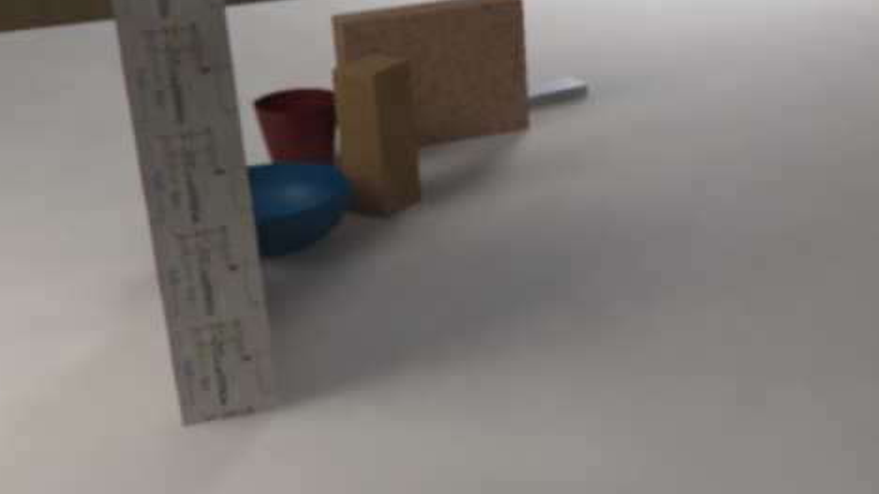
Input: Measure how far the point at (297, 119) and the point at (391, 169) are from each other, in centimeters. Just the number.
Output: 10
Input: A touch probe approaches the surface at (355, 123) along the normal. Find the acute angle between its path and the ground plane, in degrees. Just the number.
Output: 0
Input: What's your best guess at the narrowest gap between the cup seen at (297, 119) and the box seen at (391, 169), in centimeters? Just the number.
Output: 5
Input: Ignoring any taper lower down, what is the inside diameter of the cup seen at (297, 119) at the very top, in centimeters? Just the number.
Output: 6
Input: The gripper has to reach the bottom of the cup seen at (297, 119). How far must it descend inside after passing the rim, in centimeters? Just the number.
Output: 5
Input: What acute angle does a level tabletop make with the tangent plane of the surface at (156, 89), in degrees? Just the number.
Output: 90
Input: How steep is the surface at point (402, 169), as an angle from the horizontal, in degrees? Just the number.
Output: 90
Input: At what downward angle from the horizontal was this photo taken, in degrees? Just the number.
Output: 22
